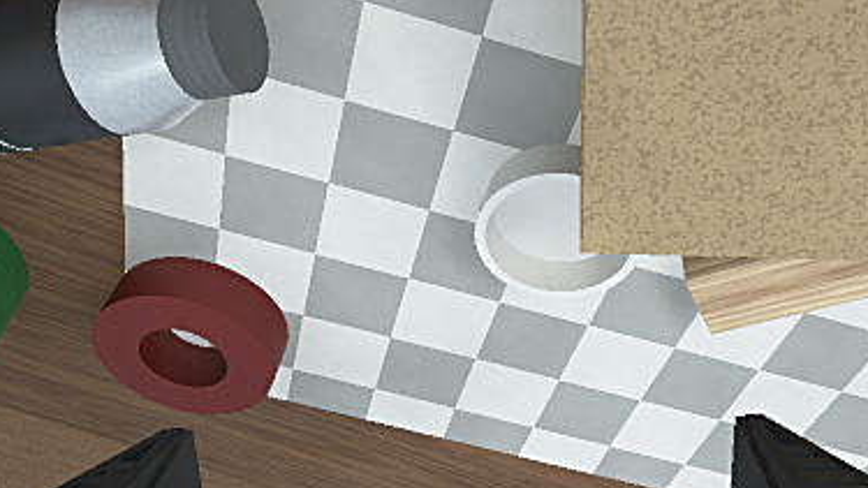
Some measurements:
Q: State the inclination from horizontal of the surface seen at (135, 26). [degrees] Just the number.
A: 49
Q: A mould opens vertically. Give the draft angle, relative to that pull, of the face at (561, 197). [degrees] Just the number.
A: 90
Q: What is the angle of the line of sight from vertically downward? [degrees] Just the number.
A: 44
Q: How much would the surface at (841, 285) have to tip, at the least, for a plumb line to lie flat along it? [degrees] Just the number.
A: 90
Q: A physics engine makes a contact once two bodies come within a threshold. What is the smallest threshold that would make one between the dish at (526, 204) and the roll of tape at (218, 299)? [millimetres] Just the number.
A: 90
